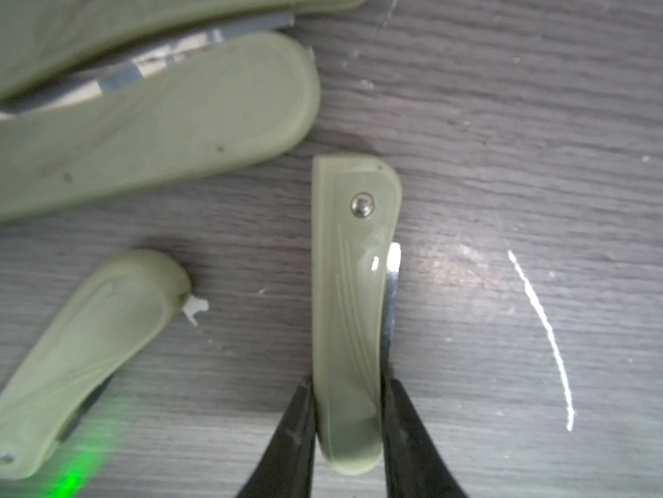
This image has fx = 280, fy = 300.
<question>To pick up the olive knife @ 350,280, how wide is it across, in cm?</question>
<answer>2.4 cm</answer>
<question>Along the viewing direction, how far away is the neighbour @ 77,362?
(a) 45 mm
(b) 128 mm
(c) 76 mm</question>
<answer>(c) 76 mm</answer>
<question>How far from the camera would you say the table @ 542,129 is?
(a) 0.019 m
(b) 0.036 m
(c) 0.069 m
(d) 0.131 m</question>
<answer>(c) 0.069 m</answer>
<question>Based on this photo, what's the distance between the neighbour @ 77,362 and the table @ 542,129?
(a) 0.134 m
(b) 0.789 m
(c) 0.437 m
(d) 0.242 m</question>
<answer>(a) 0.134 m</answer>
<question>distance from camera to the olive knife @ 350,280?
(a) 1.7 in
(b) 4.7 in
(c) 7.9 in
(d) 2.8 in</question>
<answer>(d) 2.8 in</answer>
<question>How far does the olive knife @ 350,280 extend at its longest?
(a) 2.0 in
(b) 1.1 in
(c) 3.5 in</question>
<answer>(c) 3.5 in</answer>
